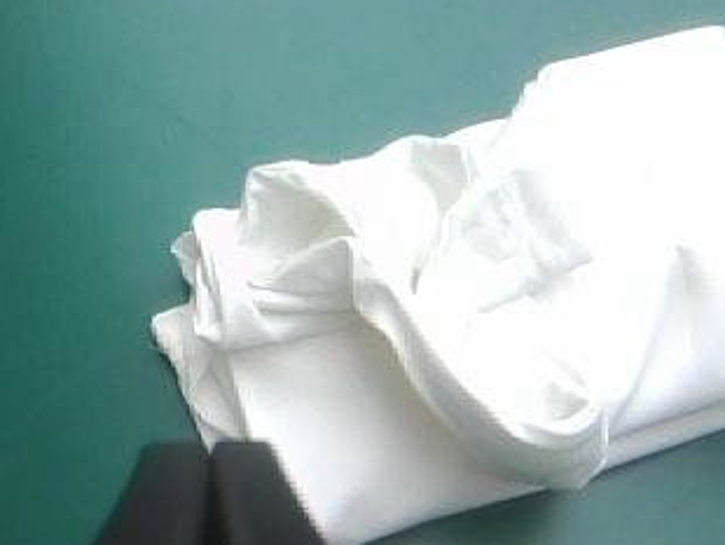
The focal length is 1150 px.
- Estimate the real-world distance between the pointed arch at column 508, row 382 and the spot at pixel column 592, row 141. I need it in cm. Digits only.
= 12
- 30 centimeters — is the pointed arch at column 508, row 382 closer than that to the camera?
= No
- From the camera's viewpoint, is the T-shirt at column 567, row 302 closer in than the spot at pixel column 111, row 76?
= Yes
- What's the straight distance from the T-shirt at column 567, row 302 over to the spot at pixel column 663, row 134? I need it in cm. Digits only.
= 9
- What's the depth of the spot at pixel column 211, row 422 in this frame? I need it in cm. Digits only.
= 45
